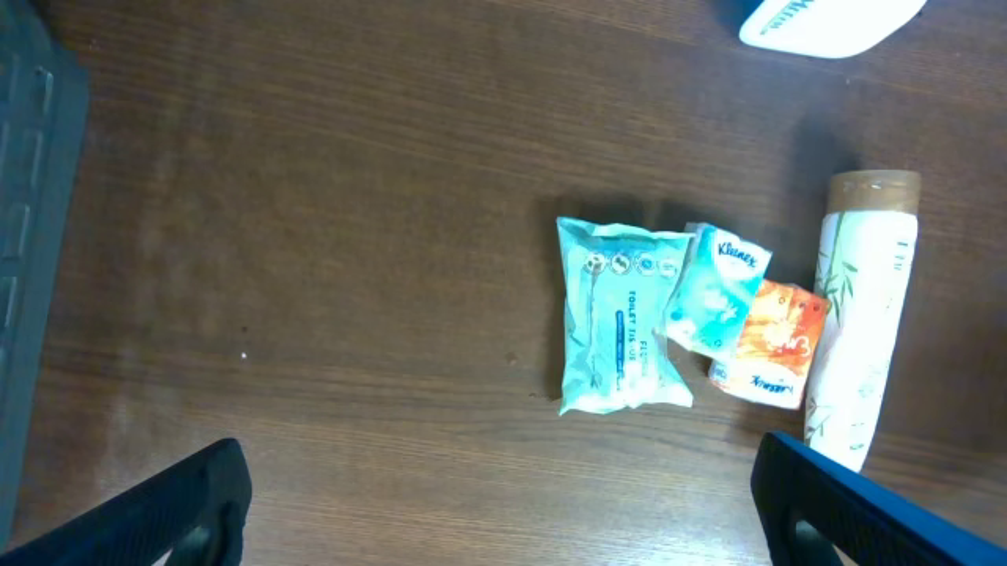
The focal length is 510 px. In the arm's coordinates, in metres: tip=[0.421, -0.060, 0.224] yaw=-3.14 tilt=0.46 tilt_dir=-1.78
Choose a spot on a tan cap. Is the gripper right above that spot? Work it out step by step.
Tan cap: pixel (861, 189)
Spot straight below the gripper: (465, 333)
Offset right in the image ≈ 0.240 m
Offset up in the image ≈ 0.094 m
Image right, in the arm's axes = (cos(yaw), sin(yaw)) = (cos(-3.14), sin(-3.14)) = (-1.000, -0.002)
Image up, in the arm's axes = (-sin(yaw), cos(yaw)) = (0.002, -1.000)
Move = offset right × image right + offset up × image up = 0.240 × (-1.000, -0.002) + 0.094 × (0.002, -1.000) = (-0.240, -0.094) m
Target = tip + move = (0.421, -0.060) + (-0.240, -0.094) = (0.181, -0.154) m
Distance to move = √((-0.240)² + (-0.094)²) = 0.258 m
Lined up (within 0.02 m)? 0.258 ≥ 0.02, so no
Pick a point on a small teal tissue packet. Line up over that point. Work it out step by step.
Small teal tissue packet: pixel (623, 258)
Spot straight below the gripper: (465, 333)
Offset right in the image ≈ 0.093 m
Offset up in the image ≈ 0.048 m
Image right, in the arm's axes = (cos(yaw), sin(yaw)) = (cos(-3.14), sin(-3.14)) = (-1.000, -0.002)
Image up, in the arm's axes = (-sin(yaw), cos(yaw)) = (0.002, -1.000)
Move = offset right × image right + offset up × image up = 0.093 × (-1.000, -0.002) + 0.048 × (0.002, -1.000) = (-0.093, -0.048) m
Target = tip + move = (0.421, -0.060) + (-0.093, -0.048) = (0.328, -0.108) m
Distance to move = √((-0.093)² + (-0.048)²) = 0.105 m
Lined up already (within 0.02 m)? 0.105 ≥ 0.02, so no
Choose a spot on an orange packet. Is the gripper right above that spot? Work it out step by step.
Orange packet: pixel (763, 376)
Spot straight below the gripper: (465, 333)
Offset right in the image ≈ 0.190 m
Offset up in the image ≈ -0.025 m
Image right, in the arm's axes = (cos(yaw), sin(yaw)) = (cos(-3.14), sin(-3.14)) = (-1.000, -0.002)
Image up, in the arm's axes = (-sin(yaw), cos(yaw)) = (0.002, -1.000)
Move = offset right × image right + offset up × image up = 0.190 × (-1.000, -0.002) + (-0.025) × (0.002, -1.000) = (-0.190, 0.025) m
Target = tip + move = (0.421, -0.060) + (-0.190, 0.025) = (0.231, -0.035) m
Distance to move = √((-0.190)² + 0.025²) = 0.192 m
Lined up (within 0.02 m)? 0.192 ≥ 0.02, so no
